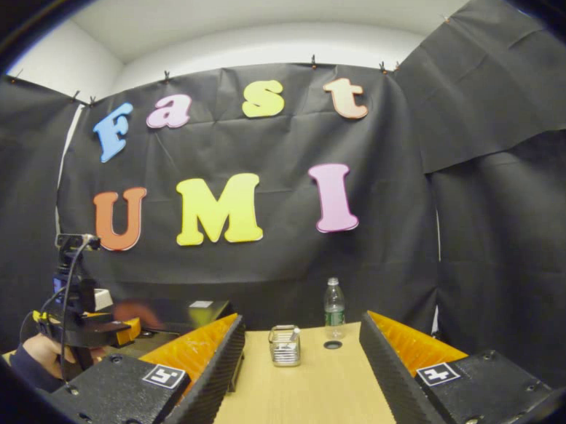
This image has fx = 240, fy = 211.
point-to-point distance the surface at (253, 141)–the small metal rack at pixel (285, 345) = 874 mm
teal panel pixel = no teal panel visible
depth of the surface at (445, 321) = 710 mm
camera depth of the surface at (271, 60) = 1113 mm
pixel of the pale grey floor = not visible
